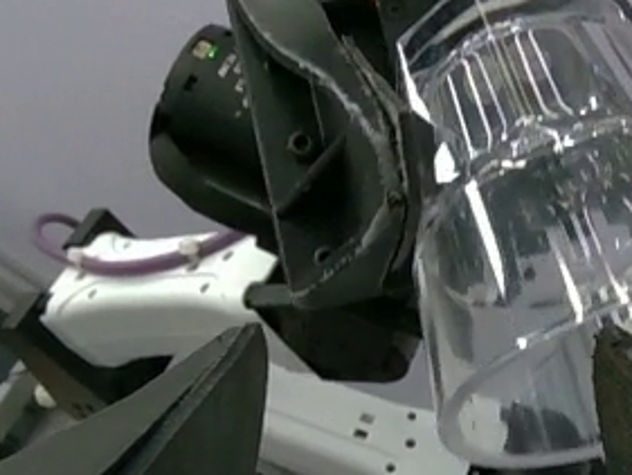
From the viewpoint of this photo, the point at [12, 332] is 53.1 centimetres away.
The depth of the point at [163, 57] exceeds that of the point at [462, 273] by 59.3 centimetres.
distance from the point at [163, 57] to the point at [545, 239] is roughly 63.3 centimetres
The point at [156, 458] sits 9.3 centimetres from the camera.
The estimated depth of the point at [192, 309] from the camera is 44.4 centimetres.
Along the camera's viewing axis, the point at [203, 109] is 30.3 centimetres out.
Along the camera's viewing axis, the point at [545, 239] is 12.0 centimetres out.
